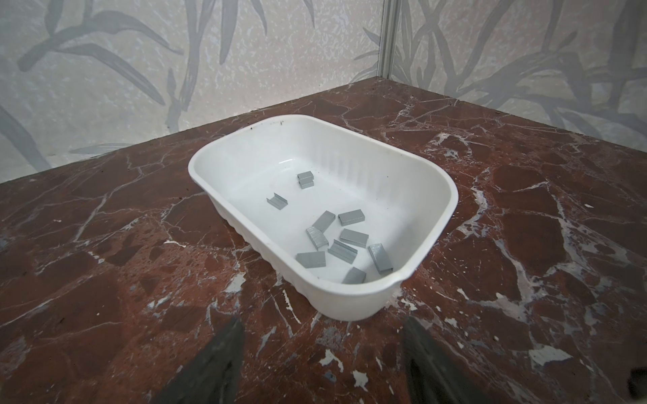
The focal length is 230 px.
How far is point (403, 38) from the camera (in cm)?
64.0
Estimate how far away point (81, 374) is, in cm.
16.0
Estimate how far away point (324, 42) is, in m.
0.58
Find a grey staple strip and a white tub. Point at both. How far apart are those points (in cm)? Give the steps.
Grey staple strip: at (340, 250), depth ≈ 22.1 cm
White tub: at (371, 177), depth ≈ 26.9 cm
Difference in the image plane ≈ 8.2 cm
Depth difference = 26.9 − 22.1 = 4.8 cm
Distance = √(difference in the image plane² + depth difference²) = √(8.2² + 4.8²) = 9.5 cm
